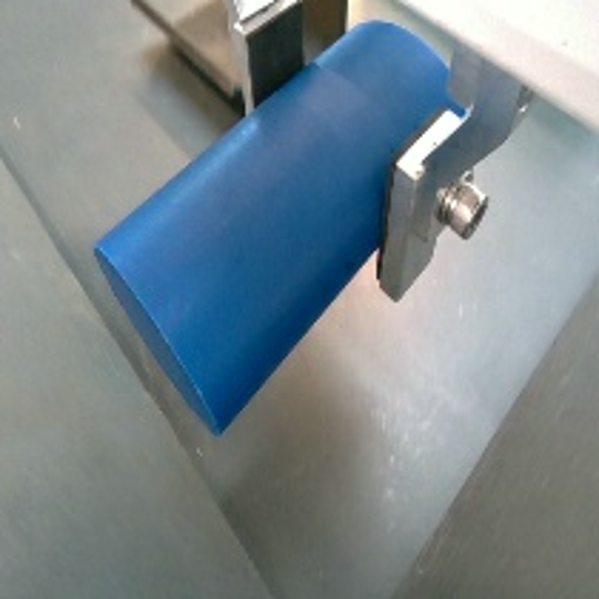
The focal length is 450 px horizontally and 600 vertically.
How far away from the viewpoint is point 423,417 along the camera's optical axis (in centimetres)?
21.5

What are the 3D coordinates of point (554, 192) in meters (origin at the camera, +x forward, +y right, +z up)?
(0.274, 0.162, 0.051)

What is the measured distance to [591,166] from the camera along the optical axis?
28.2cm

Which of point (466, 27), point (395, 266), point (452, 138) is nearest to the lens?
point (466, 27)

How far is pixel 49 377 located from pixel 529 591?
0.624 feet

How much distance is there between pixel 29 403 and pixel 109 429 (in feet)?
0.099

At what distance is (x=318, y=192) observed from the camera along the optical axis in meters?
0.112

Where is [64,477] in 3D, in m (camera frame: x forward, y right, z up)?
(0.162, -0.084, -0.048)

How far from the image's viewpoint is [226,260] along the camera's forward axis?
0.103 metres

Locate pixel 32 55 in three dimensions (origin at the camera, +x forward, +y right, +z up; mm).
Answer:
(357, -214, 147)

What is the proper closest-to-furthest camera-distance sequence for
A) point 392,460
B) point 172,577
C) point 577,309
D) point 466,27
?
point 466,27, point 172,577, point 392,460, point 577,309

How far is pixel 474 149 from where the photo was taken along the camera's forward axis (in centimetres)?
10.1

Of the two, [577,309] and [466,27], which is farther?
[577,309]

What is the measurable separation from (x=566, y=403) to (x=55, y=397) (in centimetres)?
21.4

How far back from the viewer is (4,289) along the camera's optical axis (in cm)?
21.0

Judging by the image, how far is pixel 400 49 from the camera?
0.130 meters

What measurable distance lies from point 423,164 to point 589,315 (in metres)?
0.168

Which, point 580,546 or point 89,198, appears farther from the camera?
point 89,198

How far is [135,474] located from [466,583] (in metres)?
0.129

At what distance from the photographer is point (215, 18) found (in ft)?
1.172

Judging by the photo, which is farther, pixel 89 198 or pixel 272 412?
pixel 89 198

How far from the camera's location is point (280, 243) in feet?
0.352

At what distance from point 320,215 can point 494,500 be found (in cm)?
12.3
